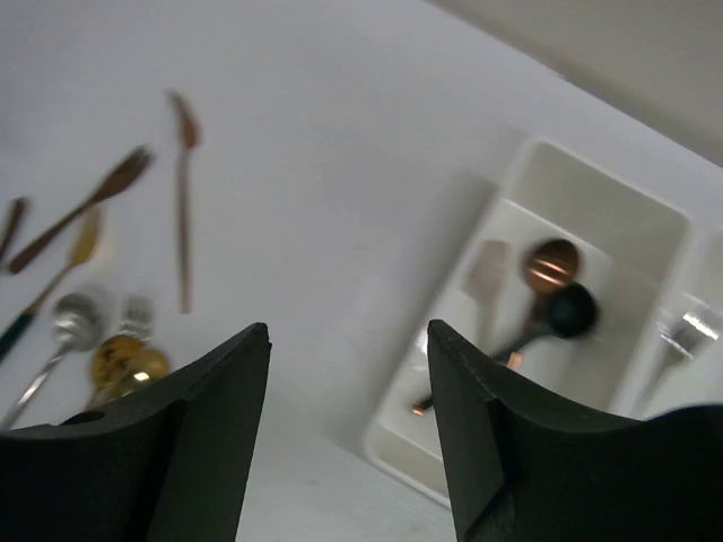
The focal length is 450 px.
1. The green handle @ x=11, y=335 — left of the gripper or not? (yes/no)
Yes
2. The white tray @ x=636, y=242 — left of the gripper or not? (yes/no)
No
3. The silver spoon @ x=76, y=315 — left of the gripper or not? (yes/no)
Yes
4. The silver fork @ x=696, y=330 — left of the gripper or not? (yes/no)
No
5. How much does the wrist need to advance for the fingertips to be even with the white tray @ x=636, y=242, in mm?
177 mm
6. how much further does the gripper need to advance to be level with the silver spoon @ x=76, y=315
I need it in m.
0.137 m
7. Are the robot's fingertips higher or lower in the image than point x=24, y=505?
Higher
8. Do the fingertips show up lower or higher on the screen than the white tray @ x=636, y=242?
Lower
